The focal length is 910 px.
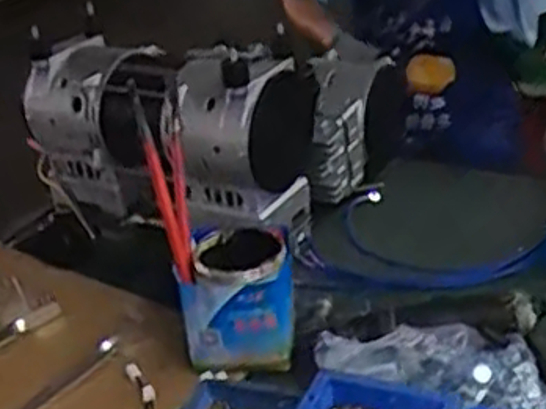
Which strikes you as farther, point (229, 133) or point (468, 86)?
point (468, 86)

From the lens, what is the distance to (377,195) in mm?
1116

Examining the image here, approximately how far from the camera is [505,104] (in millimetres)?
1576

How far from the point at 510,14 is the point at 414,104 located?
0.215m

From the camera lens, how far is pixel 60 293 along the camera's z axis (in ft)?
3.151

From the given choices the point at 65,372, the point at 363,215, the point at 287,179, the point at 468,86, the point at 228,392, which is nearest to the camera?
the point at 228,392

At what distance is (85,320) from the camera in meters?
0.927

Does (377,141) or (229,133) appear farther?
(377,141)

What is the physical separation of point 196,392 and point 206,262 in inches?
5.27

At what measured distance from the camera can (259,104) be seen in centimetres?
86.3

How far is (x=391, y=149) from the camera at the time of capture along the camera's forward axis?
1.163 m

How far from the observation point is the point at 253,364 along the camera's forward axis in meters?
0.833

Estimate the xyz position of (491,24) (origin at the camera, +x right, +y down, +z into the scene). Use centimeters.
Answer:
(35.9, -29.6, 147.9)

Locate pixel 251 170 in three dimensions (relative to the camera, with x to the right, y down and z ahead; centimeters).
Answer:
(-2.1, -3.5, 91.5)

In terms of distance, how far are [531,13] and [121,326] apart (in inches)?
35.61

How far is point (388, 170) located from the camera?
3.835ft

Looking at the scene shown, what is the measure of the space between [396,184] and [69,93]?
41.3cm

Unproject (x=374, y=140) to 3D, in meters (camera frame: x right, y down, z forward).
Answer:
(0.127, -0.081, 1.137)

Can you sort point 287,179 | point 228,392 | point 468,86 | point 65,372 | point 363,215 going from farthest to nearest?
point 468,86, point 363,215, point 287,179, point 65,372, point 228,392

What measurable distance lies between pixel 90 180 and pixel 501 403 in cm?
51.8

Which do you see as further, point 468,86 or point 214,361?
point 468,86

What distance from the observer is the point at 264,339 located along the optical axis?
2.676ft

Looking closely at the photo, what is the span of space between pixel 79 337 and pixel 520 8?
0.924 meters
